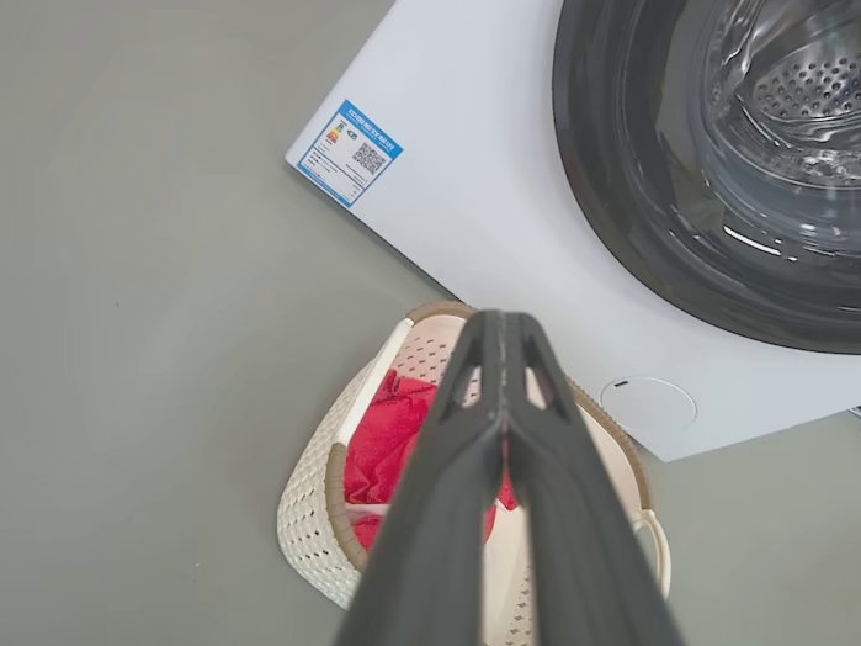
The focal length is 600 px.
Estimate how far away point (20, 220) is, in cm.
45.2
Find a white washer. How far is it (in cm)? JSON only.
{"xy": [429, 142], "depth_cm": 54.3}
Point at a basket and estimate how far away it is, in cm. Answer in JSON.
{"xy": [324, 551], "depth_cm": 38.4}
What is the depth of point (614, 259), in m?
0.571
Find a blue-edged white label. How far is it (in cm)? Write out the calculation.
Position in the image: (351, 154)
Edge pixels: (319, 132), (375, 178)
Apparent size = sqrt((375 - 319)**2 + (178 - 132)**2) = 72 px
Physical size ~ 6.8 cm
Depth = focal length * physical size / apparent size = 600 * 6.8 / 72 = 56.7 cm
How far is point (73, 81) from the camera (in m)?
0.529
